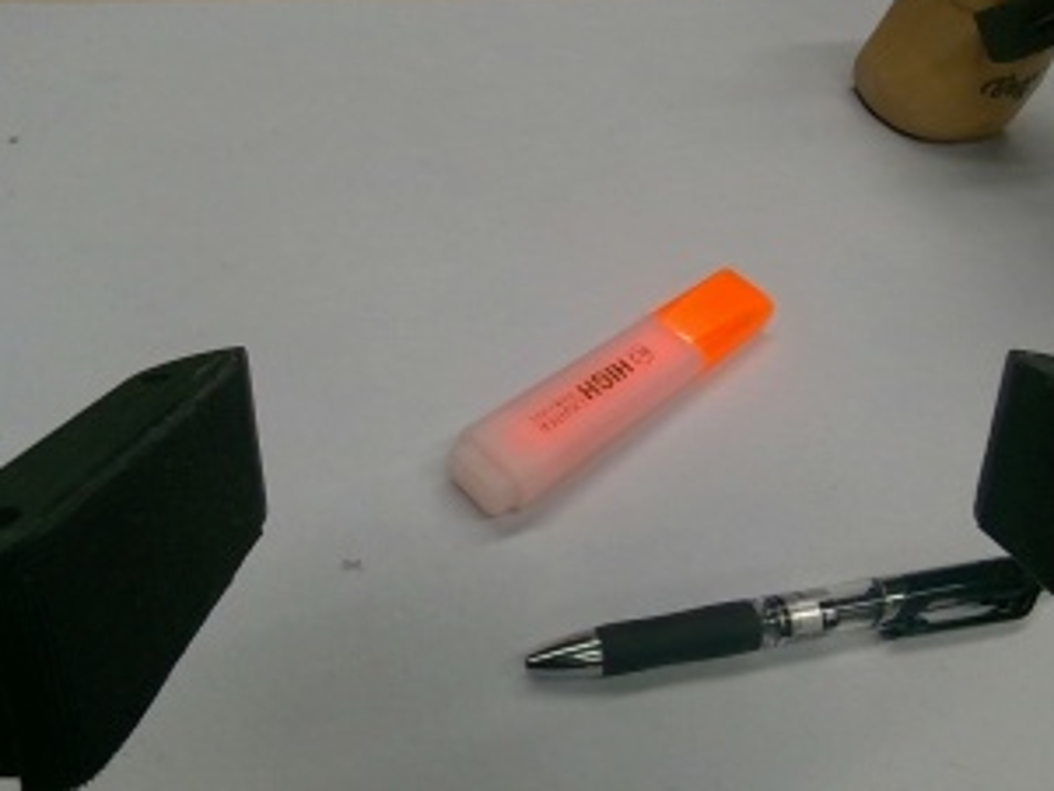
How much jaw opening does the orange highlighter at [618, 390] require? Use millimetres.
It's about 23 millimetres across.
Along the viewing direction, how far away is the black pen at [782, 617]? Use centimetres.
I'd estimate 17.9 centimetres.
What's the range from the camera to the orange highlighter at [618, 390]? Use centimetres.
The camera is 20.7 centimetres from the orange highlighter at [618, 390].
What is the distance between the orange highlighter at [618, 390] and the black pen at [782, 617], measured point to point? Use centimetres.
They're about 7.1 centimetres apart.
